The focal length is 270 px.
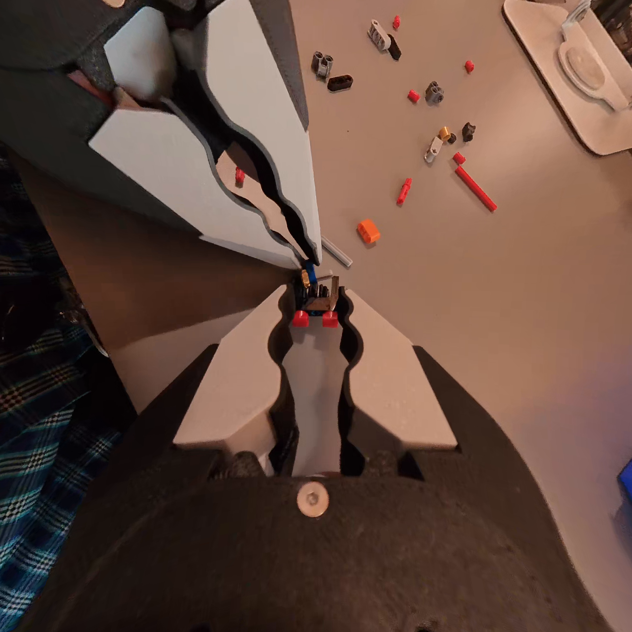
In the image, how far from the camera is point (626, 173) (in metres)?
0.32

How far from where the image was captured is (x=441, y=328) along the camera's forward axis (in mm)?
182

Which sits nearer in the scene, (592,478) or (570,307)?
(592,478)

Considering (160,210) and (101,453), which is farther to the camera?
(101,453)

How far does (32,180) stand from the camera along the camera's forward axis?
0.419ft

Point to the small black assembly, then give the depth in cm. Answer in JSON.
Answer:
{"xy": [316, 296], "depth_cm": 14.4}

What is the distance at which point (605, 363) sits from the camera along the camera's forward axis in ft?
0.73

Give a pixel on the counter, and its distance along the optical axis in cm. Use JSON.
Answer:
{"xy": [444, 342], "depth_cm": 17.9}

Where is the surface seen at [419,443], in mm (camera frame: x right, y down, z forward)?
(25, 30, 63)

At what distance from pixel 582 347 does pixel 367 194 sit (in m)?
0.22

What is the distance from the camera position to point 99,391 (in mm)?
193

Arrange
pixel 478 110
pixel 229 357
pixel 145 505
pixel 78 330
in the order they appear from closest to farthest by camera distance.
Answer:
pixel 145 505 → pixel 229 357 → pixel 78 330 → pixel 478 110

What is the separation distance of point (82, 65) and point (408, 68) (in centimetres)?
27.5

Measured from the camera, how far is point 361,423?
0.228 ft

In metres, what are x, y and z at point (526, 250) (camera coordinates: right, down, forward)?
(0.182, -0.057, 0.228)

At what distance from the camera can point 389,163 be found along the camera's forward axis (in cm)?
20.4

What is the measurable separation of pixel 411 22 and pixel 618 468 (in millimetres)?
426

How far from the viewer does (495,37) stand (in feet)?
0.99

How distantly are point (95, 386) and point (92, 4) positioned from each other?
0.678ft
